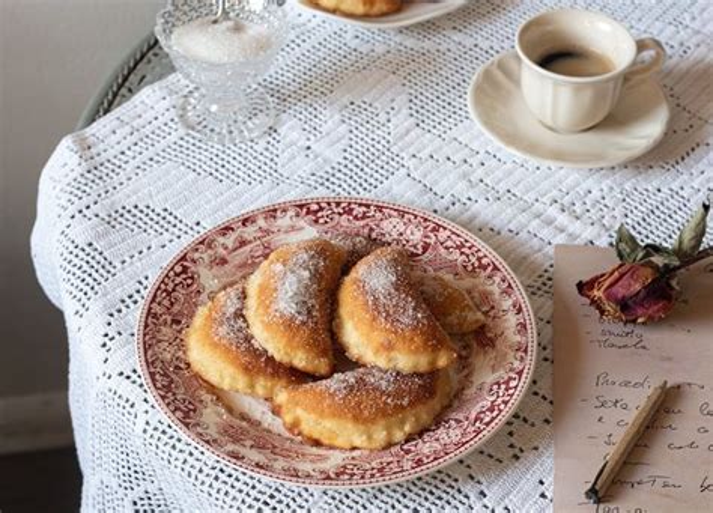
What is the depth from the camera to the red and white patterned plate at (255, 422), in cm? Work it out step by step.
Opposite edges: (136, 340), (536, 340)
Actual span across the view ≈ 31.1 cm
Span in pixels = 536 - 136 = 400 px
Focal length ≈ 1120 px
Distance = focal length * actual span / span in pixels = 1120 * 31.1 / 400 = 87.1 cm
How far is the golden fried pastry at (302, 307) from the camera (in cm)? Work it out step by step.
Opposite edges: (314, 239), (315, 375)
Actual span across the view ≈ 10.4 cm
Span in pixels = sqrt((315 - 314)^2 + (375 - 239)^2) = 136 px
Distance = focal length * actual span / span in pixels = 1120 * 10.4 / 136 = 85.6 cm
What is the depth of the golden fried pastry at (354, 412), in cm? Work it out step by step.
Opposite edges: (272, 402), (450, 402)
Actual span across the view ≈ 12.8 cm
Span in pixels = 450 - 272 = 178 px
Distance = focal length * actual span / span in pixels = 1120 * 12.8 / 178 = 80.5 cm
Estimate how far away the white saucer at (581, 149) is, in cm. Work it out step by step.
Opposite edges: (467, 98), (667, 128)
Actual span across the view ≈ 20.0 cm
Span in pixels = sqrt((667 - 467)^2 + (128 - 98)^2) = 202 px
Distance = focal length * actual span / span in pixels = 1120 * 20.0 / 202 = 110.9 cm
